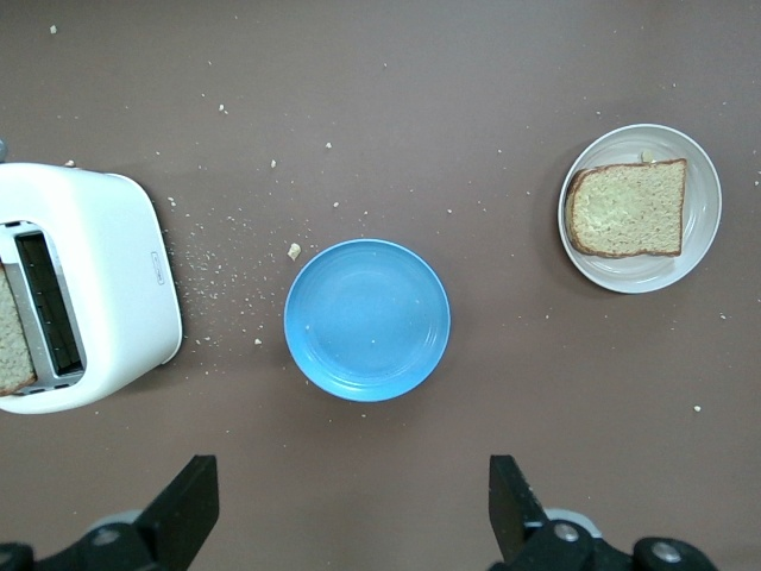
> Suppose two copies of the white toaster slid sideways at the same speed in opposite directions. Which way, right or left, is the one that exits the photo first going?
Left
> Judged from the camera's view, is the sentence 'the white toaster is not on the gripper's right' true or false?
True
